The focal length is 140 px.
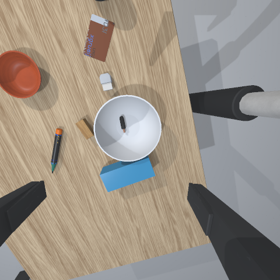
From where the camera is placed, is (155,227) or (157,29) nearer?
(157,29)

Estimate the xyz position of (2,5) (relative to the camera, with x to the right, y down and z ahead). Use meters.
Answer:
(-0.303, -0.295, 0.302)

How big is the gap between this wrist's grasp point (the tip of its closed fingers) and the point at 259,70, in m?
1.347

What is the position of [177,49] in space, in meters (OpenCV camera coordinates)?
(0.089, -0.219, 0.349)

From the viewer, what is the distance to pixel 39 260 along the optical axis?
0.493 m

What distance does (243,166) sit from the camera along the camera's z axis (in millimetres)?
1210

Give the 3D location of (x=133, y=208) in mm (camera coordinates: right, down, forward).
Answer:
(-21, 221, 460)

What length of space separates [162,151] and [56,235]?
45.3 centimetres

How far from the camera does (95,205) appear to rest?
448 mm

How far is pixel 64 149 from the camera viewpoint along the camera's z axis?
0.395 metres

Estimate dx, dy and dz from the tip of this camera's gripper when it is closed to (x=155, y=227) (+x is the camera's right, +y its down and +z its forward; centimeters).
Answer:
(6.7, 25.8, 38.1)

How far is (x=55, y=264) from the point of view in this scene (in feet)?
1.646

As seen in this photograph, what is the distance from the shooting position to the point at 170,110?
386 mm

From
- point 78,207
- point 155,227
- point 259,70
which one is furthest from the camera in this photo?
point 259,70

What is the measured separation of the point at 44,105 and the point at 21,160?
0.178 m

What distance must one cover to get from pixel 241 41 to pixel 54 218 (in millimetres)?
1406

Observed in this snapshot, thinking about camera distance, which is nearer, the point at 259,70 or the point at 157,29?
the point at 157,29

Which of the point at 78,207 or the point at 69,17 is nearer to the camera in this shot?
the point at 69,17

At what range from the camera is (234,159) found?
1187 millimetres

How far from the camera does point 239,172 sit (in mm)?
1223

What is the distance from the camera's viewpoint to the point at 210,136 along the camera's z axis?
112.3 cm

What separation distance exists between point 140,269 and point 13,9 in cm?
198.2

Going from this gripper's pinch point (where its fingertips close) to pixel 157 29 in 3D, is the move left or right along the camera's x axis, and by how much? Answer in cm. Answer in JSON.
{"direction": "right", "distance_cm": 5.7}

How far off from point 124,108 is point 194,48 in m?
0.880

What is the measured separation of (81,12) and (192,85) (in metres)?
0.863

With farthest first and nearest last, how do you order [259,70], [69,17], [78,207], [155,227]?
[259,70]
[155,227]
[78,207]
[69,17]

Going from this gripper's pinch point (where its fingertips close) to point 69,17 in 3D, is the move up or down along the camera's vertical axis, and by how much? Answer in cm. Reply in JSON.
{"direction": "up", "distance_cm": 31.4}
